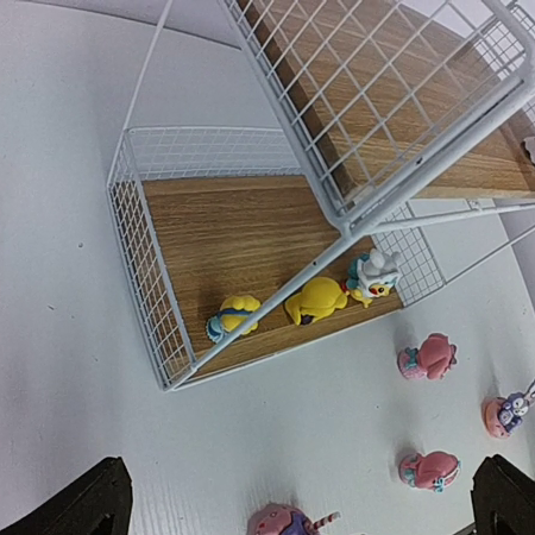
Is the statement 'the pink-and-white round-headed figurine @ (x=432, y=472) is to the left of the gripper, as the camera sees it' false or true?
Options: false | true
false

If a marble started at the pink-and-white round-headed figurine and rolled straight toward the right edge of the photo, would it cross the photo's centre line?
Options: yes | no
no

